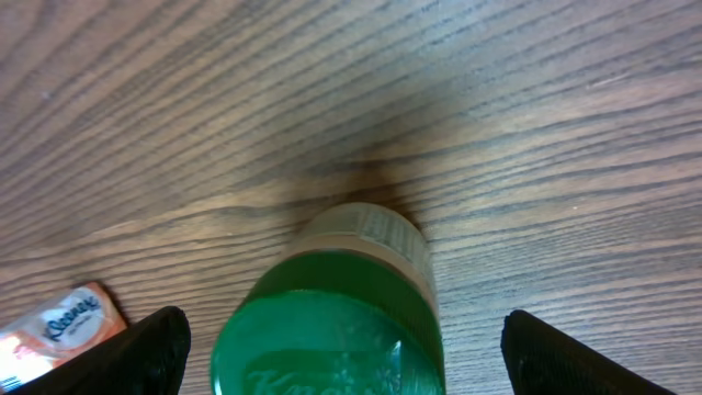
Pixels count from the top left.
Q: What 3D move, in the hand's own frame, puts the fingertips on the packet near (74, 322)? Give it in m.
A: 0.14 m left / 0.06 m down / 0.06 m forward.
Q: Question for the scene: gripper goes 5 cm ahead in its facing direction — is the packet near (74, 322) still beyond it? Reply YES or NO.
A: YES.
